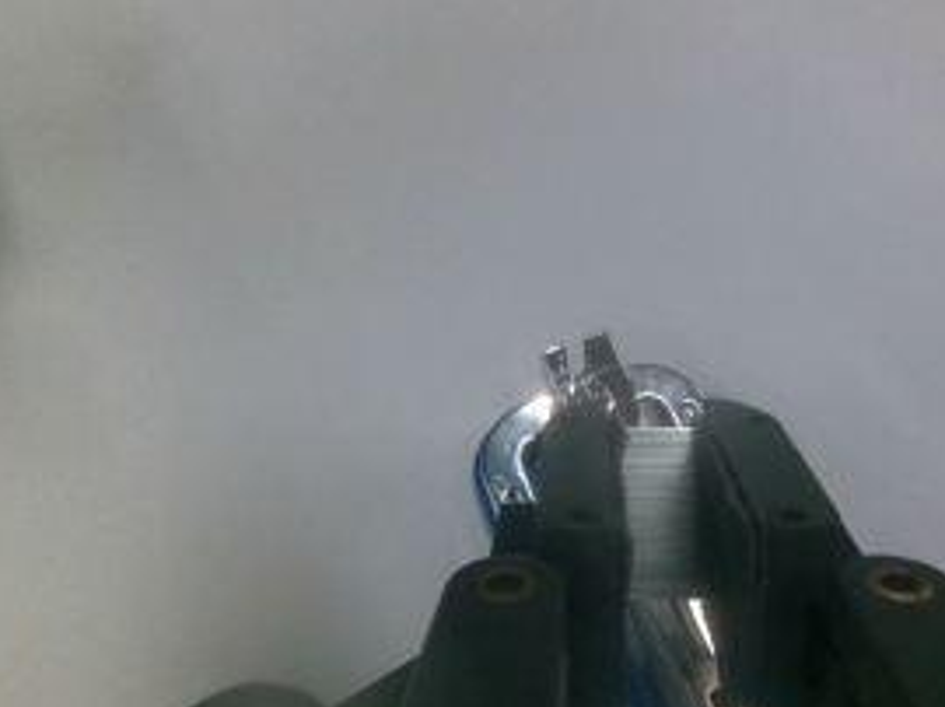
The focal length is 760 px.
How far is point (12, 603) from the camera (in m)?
0.176
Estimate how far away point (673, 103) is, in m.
0.239
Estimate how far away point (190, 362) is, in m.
0.204
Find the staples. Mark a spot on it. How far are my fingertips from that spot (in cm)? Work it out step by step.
Where the fingertips would meet: at (647, 460), depth: about 11.2 cm
Staples: at (659, 512), depth: about 9.9 cm
Ahead = object depth - fingertip depth = 9.9 - 11.2 = -1.3 cm
Right of the fingertips: about 0.1 cm
Down from the fingertips: about 0.6 cm
Distance = sqrt(ahead^2 + right^2 + down^2) = sqrt((-1.3)^2 + 0.1^2 + 0.6^2) = 1.4 cm
